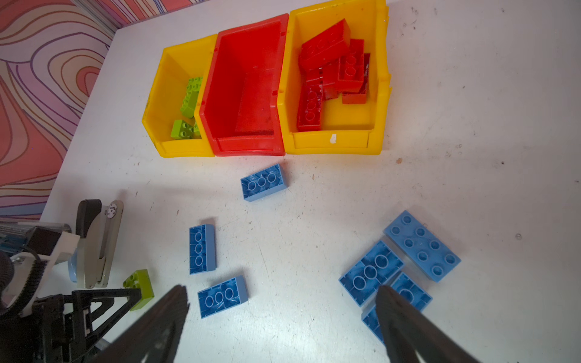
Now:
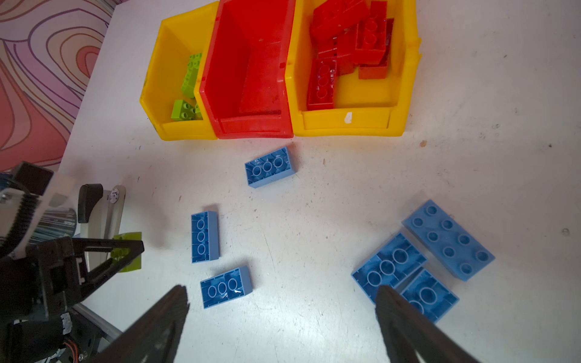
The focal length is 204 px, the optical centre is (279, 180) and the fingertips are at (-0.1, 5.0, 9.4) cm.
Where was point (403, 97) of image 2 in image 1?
[379, 121]
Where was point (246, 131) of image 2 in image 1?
[241, 149]
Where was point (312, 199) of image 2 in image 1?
[302, 211]
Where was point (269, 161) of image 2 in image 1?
[263, 177]
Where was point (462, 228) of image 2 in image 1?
[433, 235]
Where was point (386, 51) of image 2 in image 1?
[364, 81]
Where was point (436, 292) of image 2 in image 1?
[413, 293]
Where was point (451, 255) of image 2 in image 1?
[424, 259]
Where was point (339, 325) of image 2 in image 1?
[330, 329]
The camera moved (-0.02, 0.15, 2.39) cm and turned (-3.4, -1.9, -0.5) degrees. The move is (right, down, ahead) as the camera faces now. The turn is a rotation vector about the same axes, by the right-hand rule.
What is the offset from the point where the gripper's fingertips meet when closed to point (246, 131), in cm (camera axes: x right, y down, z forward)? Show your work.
Match in image 1: (241, 149)
Lens distortion: small
Corrected for the turn = (241, 149) rotated by (3.4, 1.9, 0.5) degrees = (248, 136)
Parallax in y = 136 - 131 = 5 px, too small to triangulate
Depth ≈ 28.1 cm
Right of the camera ≈ -4.6 cm
Down from the camera ≈ -6.3 cm
Offset = (right, down, depth) - fingertips = (-4.6, -6.3, 28.1) - (-0.1, 5.0, 9.4) = (-4.5, -11.3, 18.7) cm
Between the fingers? no
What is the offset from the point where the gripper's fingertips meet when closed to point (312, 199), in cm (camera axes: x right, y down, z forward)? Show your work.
Match in image 1: (302, 211)
Lens distortion: small
Corrected for the turn = (302, 211) rotated by (3.4, 1.9, 0.5) degrees = (308, 199)
Parallax in x = 308 - 312 = -4 px, too small to triangulate
Depth ≈ 26.1 cm
Right of the camera = (x - centre x) × depth / focal length = (312 - 279) × 26.1 / 204 = 4.2 cm
Down from the camera = (y - centre y) × depth / focal length = (199 - 180) × 26.1 / 204 = 2.4 cm
Offset = (right, down, depth) - fingertips = (4.2, 2.4, 26.1) - (-0.1, 5.0, 9.4) = (4.3, -2.6, 16.7) cm
Between the fingers? no
